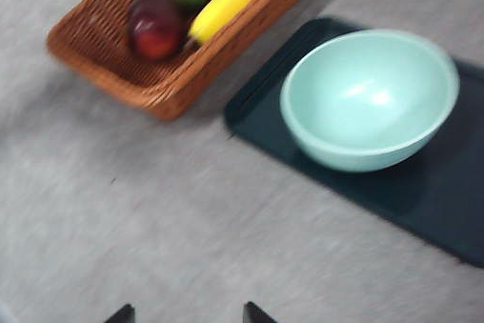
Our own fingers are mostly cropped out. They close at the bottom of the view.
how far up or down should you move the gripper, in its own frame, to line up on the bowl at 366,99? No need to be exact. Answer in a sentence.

From the hand camera's perspective, the bowl at 366,99 is offset from the gripper centerline by 29 mm up.

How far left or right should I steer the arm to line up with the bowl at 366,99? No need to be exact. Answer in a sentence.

To be in line with the bowl at 366,99, the fingertips should slide 159 mm to the right.

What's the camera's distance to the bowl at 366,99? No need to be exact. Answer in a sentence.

Measured from the camera, the bowl at 366,99 is 382 mm away.

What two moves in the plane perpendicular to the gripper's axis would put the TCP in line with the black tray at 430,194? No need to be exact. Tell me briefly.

Shift 185 mm to the right and 33 mm down.

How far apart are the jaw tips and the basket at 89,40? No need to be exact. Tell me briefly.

Distance from the fingertips to the basket at 89,40: 443 mm.

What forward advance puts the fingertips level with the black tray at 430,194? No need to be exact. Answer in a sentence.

The forward offset of the black tray at 430,194 from the gripper's fingertips along the gripper's axis is 208 mm.

